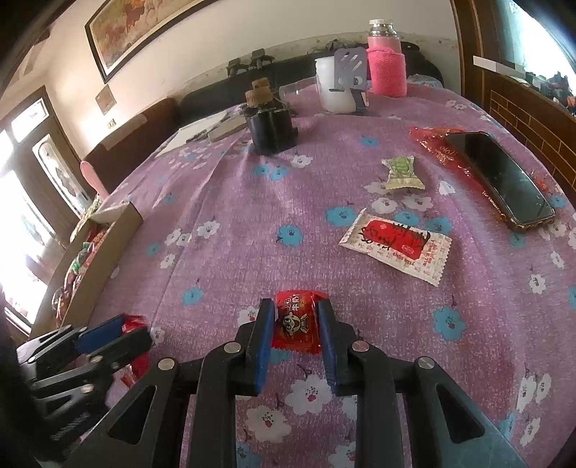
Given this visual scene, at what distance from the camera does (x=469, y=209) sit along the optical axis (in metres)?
0.139

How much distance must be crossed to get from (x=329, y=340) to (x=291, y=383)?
0.046m

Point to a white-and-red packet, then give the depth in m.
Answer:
(396,245), 0.136 m

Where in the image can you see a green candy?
[401, 172]

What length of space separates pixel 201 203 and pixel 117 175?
137.5 centimetres

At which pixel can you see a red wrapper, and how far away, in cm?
(432,143), 20.1 cm

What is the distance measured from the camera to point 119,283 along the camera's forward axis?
202 millimetres

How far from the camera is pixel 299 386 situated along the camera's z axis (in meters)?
0.105

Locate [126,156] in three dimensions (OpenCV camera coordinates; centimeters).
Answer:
(-112.3, -60.6, 107.4)

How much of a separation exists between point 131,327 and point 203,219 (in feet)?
0.447

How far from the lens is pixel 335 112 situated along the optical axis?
1.115 feet

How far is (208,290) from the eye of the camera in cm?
16.3

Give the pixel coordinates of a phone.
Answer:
[500,179]

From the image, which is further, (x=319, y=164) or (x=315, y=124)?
(x=315, y=124)

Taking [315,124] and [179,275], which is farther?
[315,124]

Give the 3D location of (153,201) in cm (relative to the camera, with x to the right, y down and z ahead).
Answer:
(-22.5, -7.3, 30.0)

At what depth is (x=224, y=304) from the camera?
0.501ft

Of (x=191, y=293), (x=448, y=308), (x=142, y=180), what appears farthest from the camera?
(x=142, y=180)

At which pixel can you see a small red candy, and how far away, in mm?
(296, 324), 114 mm

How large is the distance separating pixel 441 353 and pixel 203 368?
11.8 cm

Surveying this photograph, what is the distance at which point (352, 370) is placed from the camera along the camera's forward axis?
0.070 metres

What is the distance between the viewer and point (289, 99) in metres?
0.356
